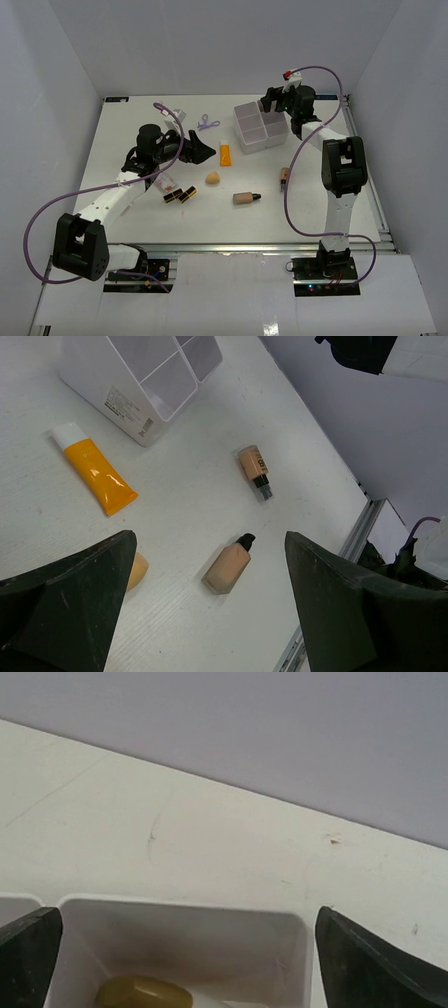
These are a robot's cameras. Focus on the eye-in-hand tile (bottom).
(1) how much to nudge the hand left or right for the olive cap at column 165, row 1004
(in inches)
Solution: Left 0.4 inches
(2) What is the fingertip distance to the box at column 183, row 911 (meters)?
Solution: Approx. 0.019 meters
